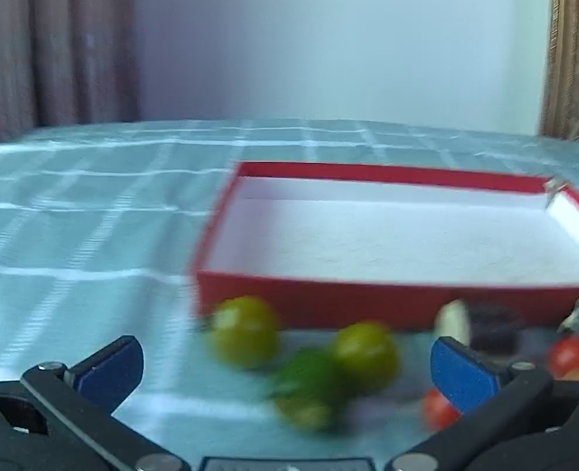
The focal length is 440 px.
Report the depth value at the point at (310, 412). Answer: 0.164 m
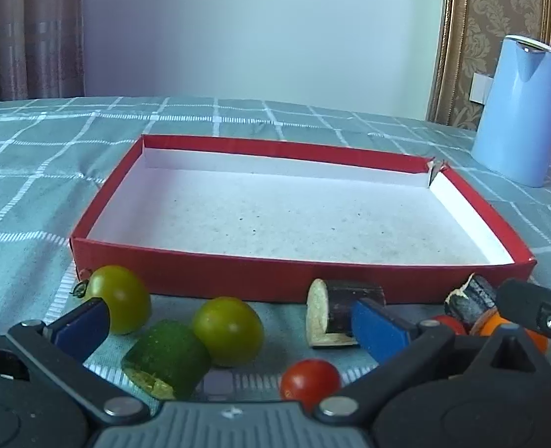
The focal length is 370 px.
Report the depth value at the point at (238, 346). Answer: 0.154 m
